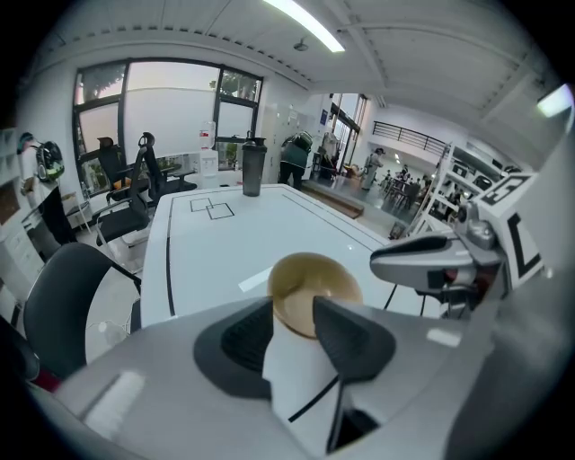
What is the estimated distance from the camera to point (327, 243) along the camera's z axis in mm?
335

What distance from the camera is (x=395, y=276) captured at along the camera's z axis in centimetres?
11.6

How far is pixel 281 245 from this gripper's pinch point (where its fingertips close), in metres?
0.195

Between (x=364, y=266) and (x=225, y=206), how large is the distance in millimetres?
431

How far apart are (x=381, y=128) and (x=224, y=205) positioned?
8.072 meters

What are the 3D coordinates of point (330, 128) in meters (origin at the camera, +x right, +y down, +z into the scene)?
(1.431, -3.641, 4.160)

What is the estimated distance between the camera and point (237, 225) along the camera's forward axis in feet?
1.107

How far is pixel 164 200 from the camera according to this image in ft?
1.233

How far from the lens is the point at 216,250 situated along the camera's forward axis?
25.2cm

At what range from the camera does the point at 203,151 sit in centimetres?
170.6

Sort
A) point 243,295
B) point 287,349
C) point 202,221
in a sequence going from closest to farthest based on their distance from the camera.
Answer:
point 287,349
point 243,295
point 202,221

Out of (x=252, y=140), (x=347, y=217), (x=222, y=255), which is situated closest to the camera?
(x=222, y=255)

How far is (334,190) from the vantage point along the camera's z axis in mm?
3104

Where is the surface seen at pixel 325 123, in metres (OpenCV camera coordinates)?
(1.097, -3.319, 3.552)

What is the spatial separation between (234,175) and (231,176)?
57 mm

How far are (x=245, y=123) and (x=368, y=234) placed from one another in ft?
10.857

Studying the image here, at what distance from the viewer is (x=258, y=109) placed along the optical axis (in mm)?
2371

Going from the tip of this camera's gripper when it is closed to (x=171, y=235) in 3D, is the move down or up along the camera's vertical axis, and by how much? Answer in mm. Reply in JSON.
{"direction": "up", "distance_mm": 38}

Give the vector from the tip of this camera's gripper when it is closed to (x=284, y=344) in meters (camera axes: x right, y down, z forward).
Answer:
(-0.016, 0.093, 0.031)

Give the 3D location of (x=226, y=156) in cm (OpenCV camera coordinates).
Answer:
(-142.4, -162.2, 266.0)

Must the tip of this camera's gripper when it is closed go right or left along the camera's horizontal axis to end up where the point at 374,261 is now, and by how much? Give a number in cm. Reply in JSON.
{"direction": "right", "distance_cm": 8.5}

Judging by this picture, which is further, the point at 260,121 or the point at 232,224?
the point at 260,121

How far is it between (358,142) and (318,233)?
7.594 m

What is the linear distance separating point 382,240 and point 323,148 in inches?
179.68

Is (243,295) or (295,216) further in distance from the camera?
(295,216)

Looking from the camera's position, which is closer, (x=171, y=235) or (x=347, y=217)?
(x=171, y=235)

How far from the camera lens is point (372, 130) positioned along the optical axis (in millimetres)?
5234
